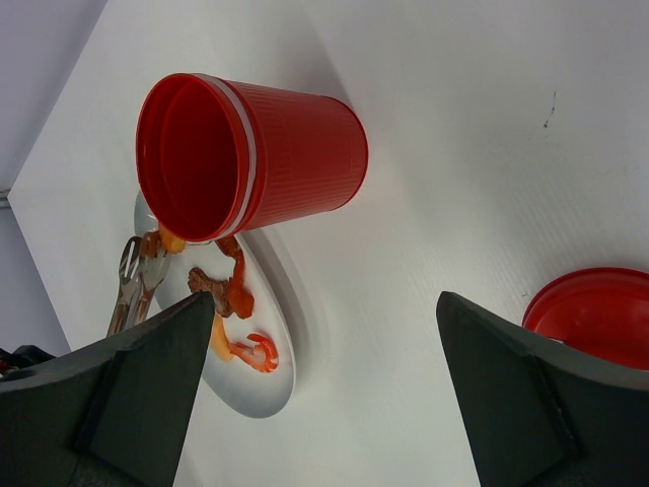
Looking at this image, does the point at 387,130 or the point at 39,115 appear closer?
the point at 387,130

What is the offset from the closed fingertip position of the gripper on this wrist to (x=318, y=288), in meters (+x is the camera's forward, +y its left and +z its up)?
(0.252, 0.008, -0.022)

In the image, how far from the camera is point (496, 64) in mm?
269

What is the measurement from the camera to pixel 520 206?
0.279 m

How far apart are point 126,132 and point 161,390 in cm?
52.6

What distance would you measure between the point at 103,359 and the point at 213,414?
1.754 ft

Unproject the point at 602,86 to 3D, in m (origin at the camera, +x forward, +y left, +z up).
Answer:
(0.239, -0.167, 0.098)

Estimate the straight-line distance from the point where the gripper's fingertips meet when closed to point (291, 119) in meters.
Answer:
0.151

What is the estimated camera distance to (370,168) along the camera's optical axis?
34.0cm

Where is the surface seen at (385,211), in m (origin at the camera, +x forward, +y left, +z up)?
(0.340, -0.049, 0.031)

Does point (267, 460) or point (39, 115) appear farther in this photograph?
point (39, 115)

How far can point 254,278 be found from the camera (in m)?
0.439

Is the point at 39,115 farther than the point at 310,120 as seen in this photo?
Yes

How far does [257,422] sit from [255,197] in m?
0.373

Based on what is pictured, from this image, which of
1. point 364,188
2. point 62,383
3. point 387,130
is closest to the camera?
point 62,383

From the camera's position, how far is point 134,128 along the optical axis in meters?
0.521

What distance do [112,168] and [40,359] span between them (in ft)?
1.100

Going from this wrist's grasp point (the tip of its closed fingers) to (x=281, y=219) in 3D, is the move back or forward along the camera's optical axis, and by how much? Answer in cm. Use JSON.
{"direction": "forward", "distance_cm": 14.3}

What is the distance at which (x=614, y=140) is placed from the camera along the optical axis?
9.48 inches

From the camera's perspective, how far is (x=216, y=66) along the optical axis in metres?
0.416

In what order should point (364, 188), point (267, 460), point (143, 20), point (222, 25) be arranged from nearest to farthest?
point (364, 188)
point (222, 25)
point (143, 20)
point (267, 460)

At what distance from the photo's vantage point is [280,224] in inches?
16.19

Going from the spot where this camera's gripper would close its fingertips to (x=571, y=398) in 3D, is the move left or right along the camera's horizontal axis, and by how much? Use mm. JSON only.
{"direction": "right", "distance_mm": 44}

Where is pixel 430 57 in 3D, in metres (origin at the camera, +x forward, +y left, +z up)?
(0.292, -0.075, 0.141)

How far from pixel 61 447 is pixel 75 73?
2.206 feet

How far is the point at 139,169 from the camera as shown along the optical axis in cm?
28.0

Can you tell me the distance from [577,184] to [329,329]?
0.252 meters
